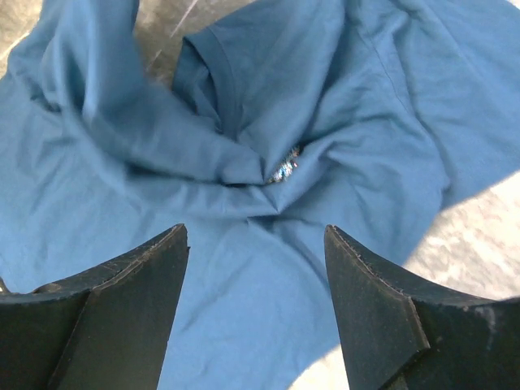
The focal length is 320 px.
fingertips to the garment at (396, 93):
6.2 inches
